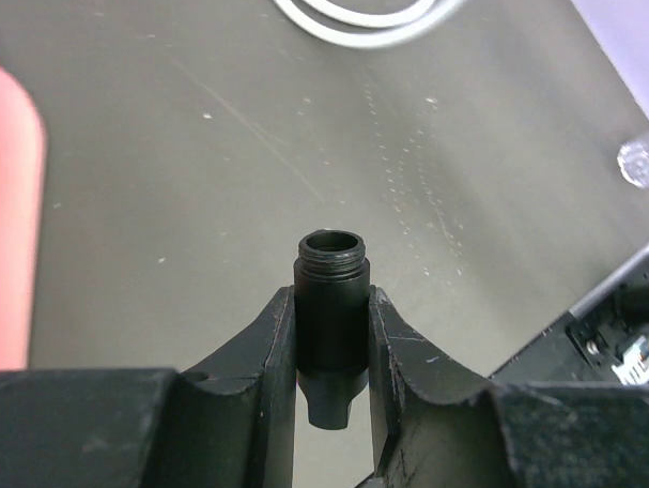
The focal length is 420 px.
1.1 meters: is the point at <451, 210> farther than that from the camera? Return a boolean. false
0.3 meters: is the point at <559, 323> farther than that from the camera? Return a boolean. true
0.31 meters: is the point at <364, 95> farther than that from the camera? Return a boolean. true
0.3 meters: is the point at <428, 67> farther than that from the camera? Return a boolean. true
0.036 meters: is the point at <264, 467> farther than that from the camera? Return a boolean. true
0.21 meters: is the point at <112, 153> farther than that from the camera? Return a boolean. true
